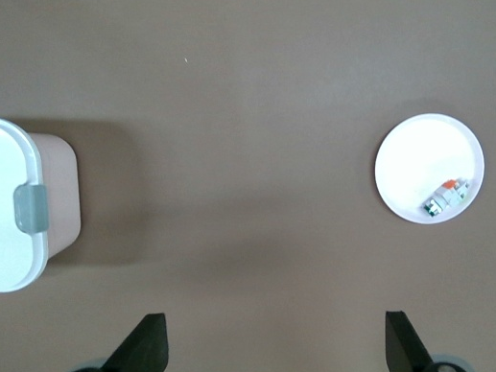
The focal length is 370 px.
Input: Give me the width of the white plate, please.
A. 187 millimeters
B. 124 millimeters
Output: A. 187 millimeters
Input: In this picture, how far from the camera is the white plate?
A. 629 millimeters
B. 168 millimeters
C. 1217 millimeters
D. 325 millimeters
Output: A. 629 millimeters
Input: how far apart the white plate at (409,150) and the white lidded box at (11,213)
A. 405 millimeters
B. 595 millimeters
C. 276 millimeters
D. 874 millimeters
Output: B. 595 millimeters
